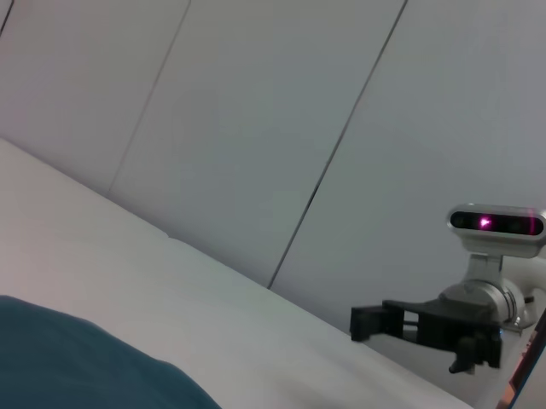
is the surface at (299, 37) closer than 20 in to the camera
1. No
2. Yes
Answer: 1
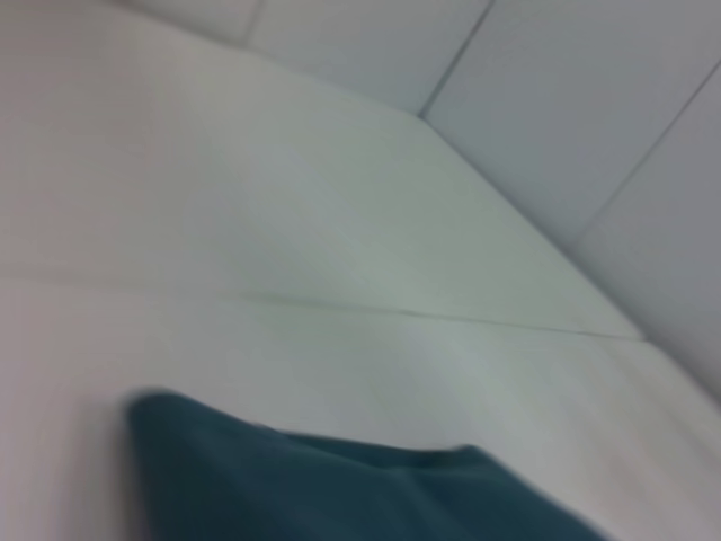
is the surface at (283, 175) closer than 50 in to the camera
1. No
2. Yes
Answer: 2
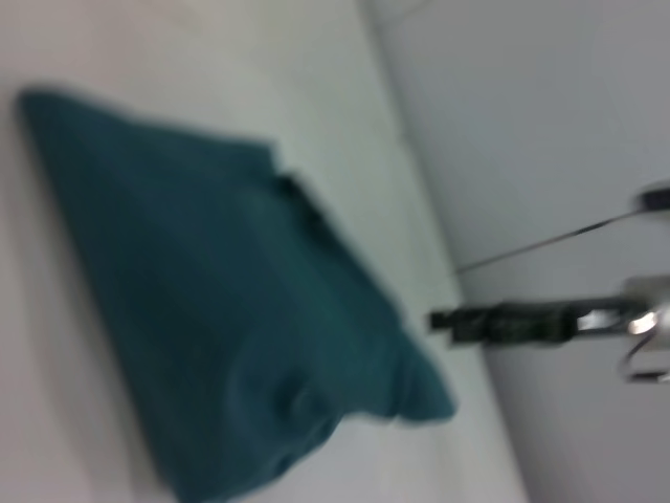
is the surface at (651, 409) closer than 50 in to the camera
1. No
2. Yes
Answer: 2
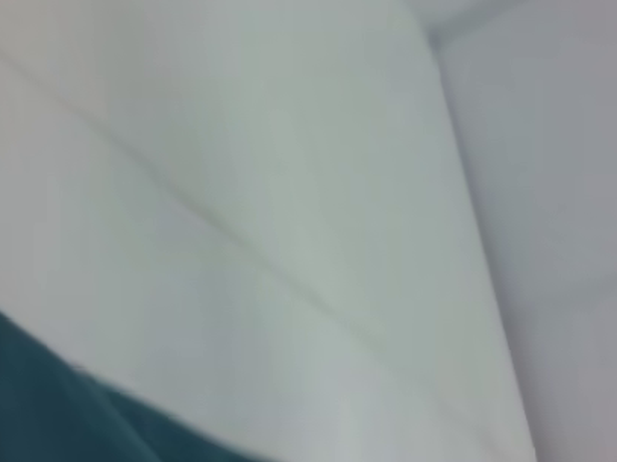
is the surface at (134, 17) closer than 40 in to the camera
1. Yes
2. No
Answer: 1
